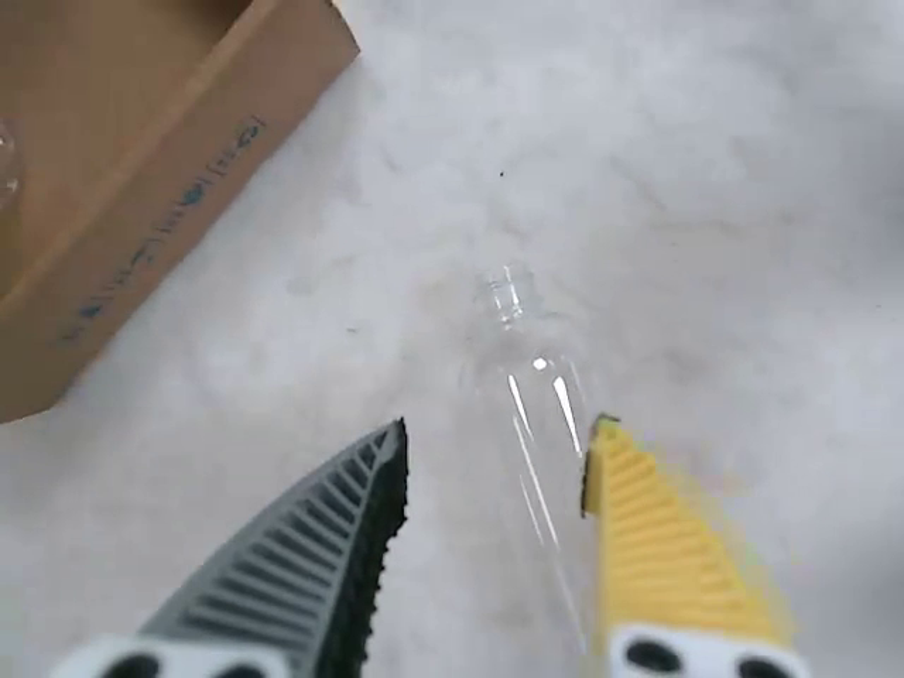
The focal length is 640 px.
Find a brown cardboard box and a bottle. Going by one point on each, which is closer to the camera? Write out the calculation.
Brown cardboard box: pixel (146, 106), depth ~ 22.9 cm
Bottle: pixel (526, 382), depth ~ 20.7 cm
Comparison: 20.7 < 22.9
Closer to the camera: bottle
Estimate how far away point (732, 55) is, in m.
0.191
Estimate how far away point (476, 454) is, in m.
0.212
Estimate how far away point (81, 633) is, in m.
0.237
